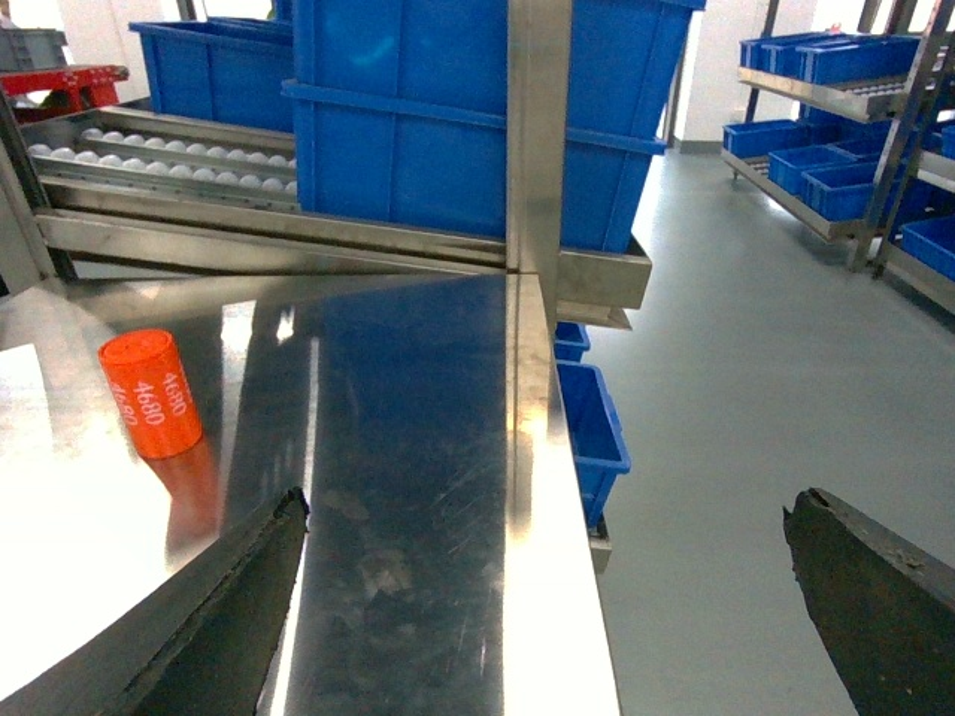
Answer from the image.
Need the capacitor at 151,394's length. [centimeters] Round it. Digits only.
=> 10
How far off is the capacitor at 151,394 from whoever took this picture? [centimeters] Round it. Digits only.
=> 40
